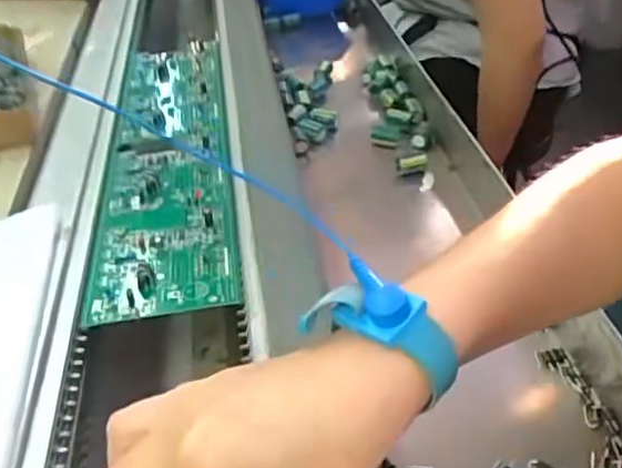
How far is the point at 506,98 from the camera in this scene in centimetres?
112.9

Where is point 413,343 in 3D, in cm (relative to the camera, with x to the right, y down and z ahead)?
(3.9, 4.2, 24.8)

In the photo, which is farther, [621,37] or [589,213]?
[621,37]

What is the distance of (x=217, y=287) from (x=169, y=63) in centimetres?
34.8

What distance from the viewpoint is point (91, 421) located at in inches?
14.71

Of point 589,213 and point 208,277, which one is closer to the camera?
point 589,213

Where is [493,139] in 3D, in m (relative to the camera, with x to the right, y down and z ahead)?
(0.346, -0.179, 1.210)

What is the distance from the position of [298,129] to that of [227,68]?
0.303 feet

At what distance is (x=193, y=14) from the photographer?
1130 millimetres

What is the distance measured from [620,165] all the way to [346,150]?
36.2 cm

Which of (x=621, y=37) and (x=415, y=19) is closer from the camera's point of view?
(x=415, y=19)

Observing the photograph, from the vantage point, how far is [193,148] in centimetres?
54.4

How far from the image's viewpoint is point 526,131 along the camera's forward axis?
41.12 inches

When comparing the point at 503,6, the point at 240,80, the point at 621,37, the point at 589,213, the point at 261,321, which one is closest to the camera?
the point at 589,213

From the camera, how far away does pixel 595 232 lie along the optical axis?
31.6cm

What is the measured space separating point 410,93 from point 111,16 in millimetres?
403

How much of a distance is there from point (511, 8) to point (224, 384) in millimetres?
852

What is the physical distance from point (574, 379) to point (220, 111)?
1.220 feet

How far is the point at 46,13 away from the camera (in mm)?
797

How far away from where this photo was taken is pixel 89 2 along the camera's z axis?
0.828m

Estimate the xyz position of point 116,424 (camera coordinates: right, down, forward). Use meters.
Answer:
(-0.076, 0.075, 0.257)

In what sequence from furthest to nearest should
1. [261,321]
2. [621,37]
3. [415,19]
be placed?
[621,37] > [415,19] > [261,321]

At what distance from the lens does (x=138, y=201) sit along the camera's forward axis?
477mm
